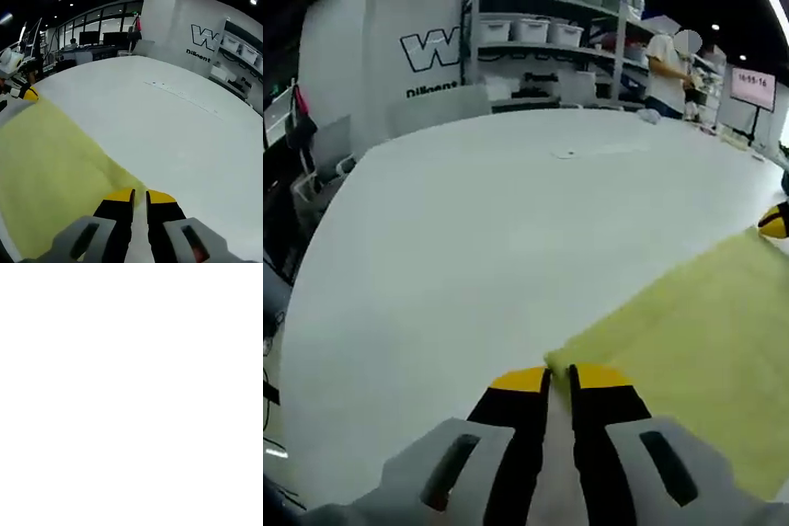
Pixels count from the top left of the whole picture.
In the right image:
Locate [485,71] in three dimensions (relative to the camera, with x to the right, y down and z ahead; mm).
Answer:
(-493, -1988, 1802)

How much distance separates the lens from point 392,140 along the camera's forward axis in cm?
67.6

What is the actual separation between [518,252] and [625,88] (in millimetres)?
3521

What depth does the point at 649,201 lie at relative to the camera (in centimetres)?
26.7

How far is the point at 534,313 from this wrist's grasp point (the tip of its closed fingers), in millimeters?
42

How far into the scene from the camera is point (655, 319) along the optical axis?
141mm

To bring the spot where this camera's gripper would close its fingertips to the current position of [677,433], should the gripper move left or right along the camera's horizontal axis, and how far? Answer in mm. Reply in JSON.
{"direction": "right", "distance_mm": 32}

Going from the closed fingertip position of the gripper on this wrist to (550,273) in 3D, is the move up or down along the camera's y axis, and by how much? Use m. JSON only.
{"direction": "up", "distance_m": 0.042}

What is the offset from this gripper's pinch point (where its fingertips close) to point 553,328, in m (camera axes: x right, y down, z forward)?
(0.007, -0.006, 0.029)

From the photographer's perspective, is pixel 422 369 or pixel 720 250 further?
pixel 720 250

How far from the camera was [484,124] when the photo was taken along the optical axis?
2.101 ft

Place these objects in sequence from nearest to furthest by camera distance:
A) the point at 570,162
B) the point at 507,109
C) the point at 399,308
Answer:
the point at 399,308, the point at 570,162, the point at 507,109

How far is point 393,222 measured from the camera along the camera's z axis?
10.18 inches

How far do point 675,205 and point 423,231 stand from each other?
32.0cm

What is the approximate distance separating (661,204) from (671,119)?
136.4 cm

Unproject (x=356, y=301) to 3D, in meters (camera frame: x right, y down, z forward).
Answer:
(-0.161, 0.036, 0.174)

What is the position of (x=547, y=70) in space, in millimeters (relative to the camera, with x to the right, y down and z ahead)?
(168, -2243, 2020)

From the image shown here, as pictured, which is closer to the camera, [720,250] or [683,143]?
[720,250]

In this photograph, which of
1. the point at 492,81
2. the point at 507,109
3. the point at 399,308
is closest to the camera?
the point at 399,308

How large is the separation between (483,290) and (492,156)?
1.005 feet

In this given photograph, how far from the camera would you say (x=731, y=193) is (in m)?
0.306

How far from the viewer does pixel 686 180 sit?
1.076 ft

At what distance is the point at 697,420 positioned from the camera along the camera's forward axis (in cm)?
8.8

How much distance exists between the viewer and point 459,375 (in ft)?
0.433

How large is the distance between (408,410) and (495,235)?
173mm

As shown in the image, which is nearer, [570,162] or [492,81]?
[570,162]

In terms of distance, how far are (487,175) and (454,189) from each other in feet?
0.187
